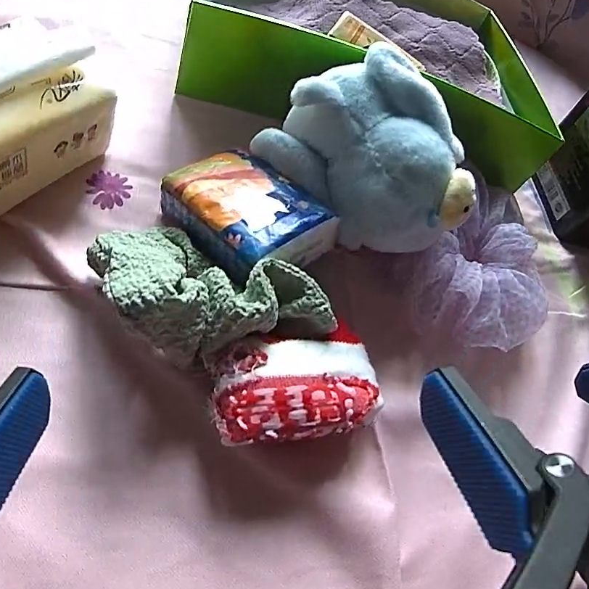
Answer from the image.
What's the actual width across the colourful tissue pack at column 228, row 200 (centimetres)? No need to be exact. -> 7
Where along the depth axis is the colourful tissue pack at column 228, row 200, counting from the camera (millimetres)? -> 199
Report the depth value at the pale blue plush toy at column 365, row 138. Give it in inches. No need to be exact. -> 8
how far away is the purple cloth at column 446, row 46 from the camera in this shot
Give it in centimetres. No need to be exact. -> 33
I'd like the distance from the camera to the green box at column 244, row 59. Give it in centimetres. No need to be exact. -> 25
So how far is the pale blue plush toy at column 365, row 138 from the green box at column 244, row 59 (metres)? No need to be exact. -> 0.10
